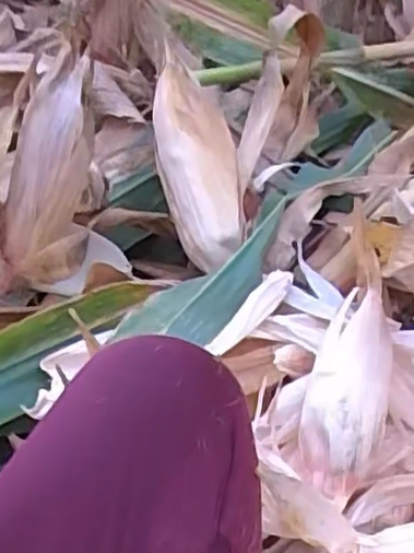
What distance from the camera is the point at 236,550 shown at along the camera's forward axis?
0.449m

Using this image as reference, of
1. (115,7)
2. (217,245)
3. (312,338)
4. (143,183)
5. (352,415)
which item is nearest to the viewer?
(352,415)

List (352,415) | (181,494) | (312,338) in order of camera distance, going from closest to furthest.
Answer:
(181,494) → (352,415) → (312,338)

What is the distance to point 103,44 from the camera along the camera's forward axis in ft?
4.655

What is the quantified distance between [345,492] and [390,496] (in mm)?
74

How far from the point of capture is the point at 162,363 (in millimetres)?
447

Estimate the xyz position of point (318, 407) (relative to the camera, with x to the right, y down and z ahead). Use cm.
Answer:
(10.1, 11.8, 65.5)

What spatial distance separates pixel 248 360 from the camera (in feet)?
2.419

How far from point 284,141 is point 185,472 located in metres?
0.784

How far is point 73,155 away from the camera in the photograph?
697 millimetres

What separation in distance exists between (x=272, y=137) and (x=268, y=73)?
0.684 ft

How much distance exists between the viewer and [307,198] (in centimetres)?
87.3

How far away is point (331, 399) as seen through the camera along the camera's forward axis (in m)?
0.651

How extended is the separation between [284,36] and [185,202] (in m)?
0.346

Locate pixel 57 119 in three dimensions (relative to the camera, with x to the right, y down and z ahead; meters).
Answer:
(-0.133, -0.139, 0.702)

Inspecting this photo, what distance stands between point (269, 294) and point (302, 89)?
1.666ft

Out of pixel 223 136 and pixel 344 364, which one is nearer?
pixel 344 364

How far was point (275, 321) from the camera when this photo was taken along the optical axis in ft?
2.399

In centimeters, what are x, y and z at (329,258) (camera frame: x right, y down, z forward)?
(15.3, -2.2, 92.3)

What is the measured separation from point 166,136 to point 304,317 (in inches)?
10.27

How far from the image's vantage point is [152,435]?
43.2cm

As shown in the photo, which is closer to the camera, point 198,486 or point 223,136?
point 198,486
